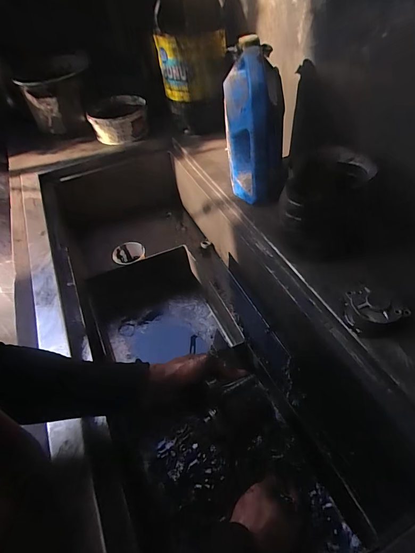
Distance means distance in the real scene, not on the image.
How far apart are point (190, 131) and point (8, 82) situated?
2.597 ft

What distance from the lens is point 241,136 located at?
70.6cm

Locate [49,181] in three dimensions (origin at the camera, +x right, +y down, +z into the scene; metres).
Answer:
(-0.480, -0.291, 1.001)

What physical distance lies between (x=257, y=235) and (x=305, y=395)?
0.36 m

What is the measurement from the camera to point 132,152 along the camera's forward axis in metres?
1.11

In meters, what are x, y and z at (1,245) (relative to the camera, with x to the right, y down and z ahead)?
(-0.657, -0.098, 1.050)

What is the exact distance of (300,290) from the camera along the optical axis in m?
0.64

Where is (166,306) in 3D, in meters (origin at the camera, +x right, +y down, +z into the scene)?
(-0.106, 0.078, 0.858)

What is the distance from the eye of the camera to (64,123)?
3.597 ft

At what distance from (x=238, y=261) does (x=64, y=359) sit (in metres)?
0.53

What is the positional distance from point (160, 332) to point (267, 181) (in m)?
0.45

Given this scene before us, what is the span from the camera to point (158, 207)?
45.18 inches

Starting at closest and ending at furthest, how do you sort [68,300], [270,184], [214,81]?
[68,300] < [270,184] < [214,81]

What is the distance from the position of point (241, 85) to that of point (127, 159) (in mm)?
549

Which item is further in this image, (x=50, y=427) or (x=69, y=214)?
(x=69, y=214)

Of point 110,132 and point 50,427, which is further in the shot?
point 110,132

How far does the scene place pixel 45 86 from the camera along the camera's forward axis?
1.02 m

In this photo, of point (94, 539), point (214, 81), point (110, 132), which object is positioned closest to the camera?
point (94, 539)

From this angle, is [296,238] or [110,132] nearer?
[296,238]

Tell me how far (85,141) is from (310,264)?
89.1cm

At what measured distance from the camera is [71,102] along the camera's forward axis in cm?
108.6

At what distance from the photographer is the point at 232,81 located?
0.70 metres

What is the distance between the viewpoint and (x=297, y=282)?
0.65 metres
